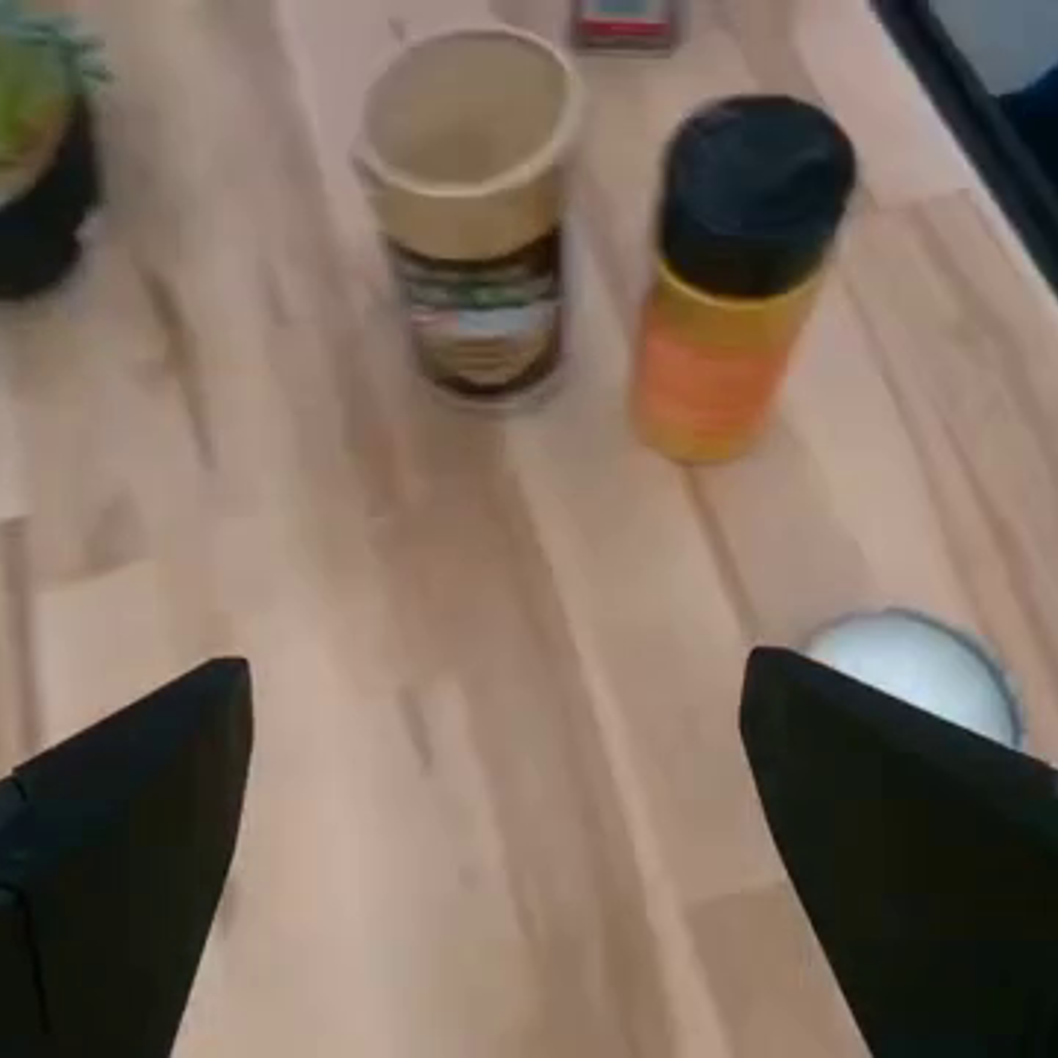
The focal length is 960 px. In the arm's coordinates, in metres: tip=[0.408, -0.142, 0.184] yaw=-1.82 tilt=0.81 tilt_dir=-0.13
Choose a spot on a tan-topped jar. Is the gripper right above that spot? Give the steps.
Tan-topped jar: pixel (474, 207)
Going straight down, the gripper lands at: (535, 885)
Error right in the picture ≈ -0.006 m
Error up in the picture ≈ 0.145 m
Picture right, in the arm's axes = (cos(yaw), sin(yaw)) = (cos(-1.82), sin(-1.82)) = (-0.247, -0.969)
Picture up, in the arm's axes = (-sin(yaw), cos(yaw)) = (0.969, -0.247)
Move = error right × picture right + error up × picture up = -0.006 × (-0.247, -0.969) + 0.145 × (0.969, -0.247) = (0.142, -0.030) m
Target = tip + move = (0.408, -0.142) + (0.142, -0.030) = (0.550, -0.172) m
Length of the move = √(0.142² + (-0.030)²) = 0.145 m
Lined up (within 0.02 m)? 0.145 ≥ 0.02, so no
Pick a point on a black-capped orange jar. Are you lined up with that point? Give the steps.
Black-capped orange jar: pixel (736, 277)
Going straight down, the gripper lands at: (535, 885)
Error right in the picture ≈ 0.056 m
Error up in the picture ≈ 0.125 m
Picture right, in the arm's axes = (cos(yaw), sin(yaw)) = (cos(-1.82), sin(-1.82)) = (-0.247, -0.969)
Picture up, in the arm's axes = (-sin(yaw), cos(yaw)) = (0.969, -0.247)
Move = error right × picture right + error up × picture up = 0.056 × (-0.247, -0.969) + 0.125 × (0.969, -0.247) = (0.107, -0.085) m
Target = tip + move = (0.408, -0.142) + (0.107, -0.085) = (0.515, -0.227) m
Length of the move = √(0.107² + (-0.085)²) = 0.137 m
Lined up (within 0.02 m)? 0.137 ≥ 0.02, so no
